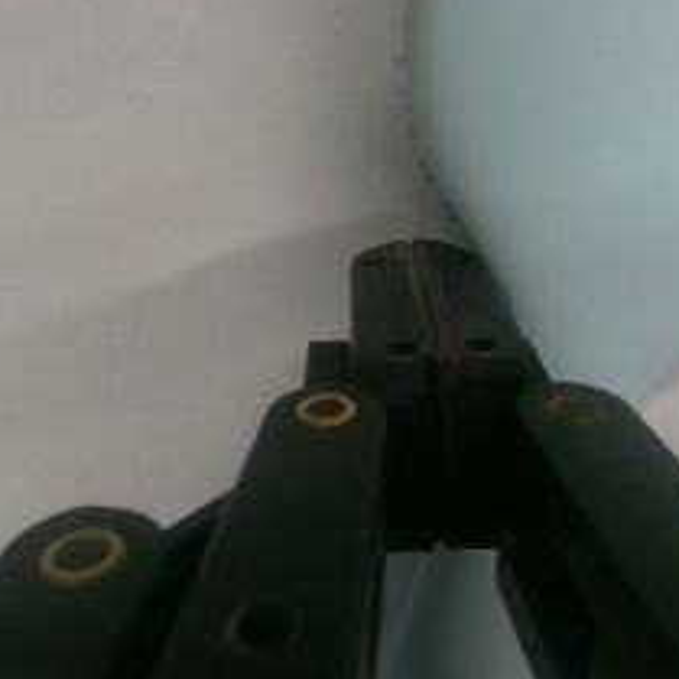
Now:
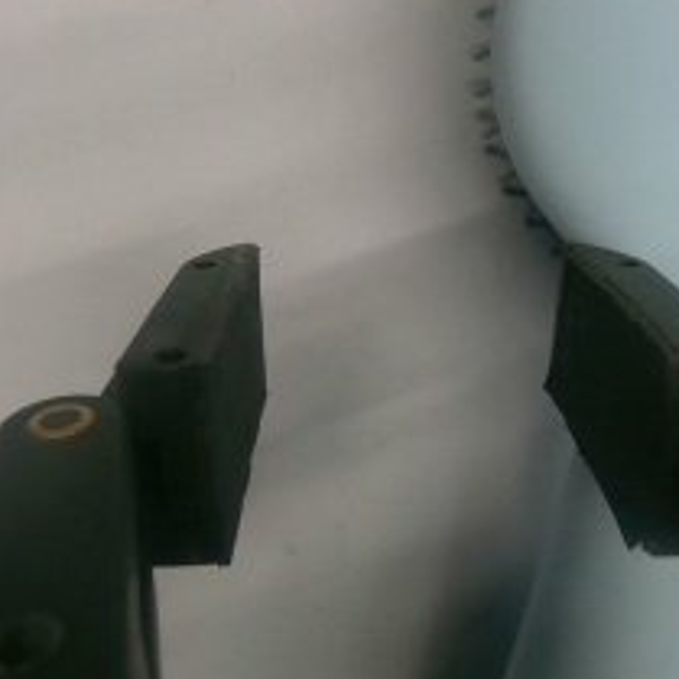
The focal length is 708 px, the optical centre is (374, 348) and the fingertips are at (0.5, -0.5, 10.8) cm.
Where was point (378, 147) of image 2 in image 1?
[301, 169]
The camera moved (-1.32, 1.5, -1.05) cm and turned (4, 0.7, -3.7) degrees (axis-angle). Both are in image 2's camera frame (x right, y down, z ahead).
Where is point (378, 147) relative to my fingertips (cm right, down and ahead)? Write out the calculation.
Match in image 1: (301, 169)
Lens distortion: small
Without the rotation = (301, 169) rotated by (-4, -0.7, 3.7) degrees = (303, 216)
Shift in x = 303 - 378 = -75 px
Pixels from centre = 303 - 374 = -71 px
Depth = (focal length * move right - pixels from centre * move ahead) / shift = (708 * (-1.32) - (-71) * (-1.05)) / (-75) = (-934.56 - 74.55) / (-75) = -1009.11 / (-75) = 13.5 cm
Right of the camera = (x - centre x) * depth / focal length = (378 - 374) * 13.5 / 708 = 0.1 cm
Down from the camera = (y - centre y) * depth / focal length = (147 - 348) * 13.5 / 708 = -3.8 cm
Offset = (right, down, depth) - fingertips = (0.1, -3.8, 13.5) - (0.5, -0.5, 10.8) = (-0.4, -3.3, 2.7) cm
Between the fingers? no
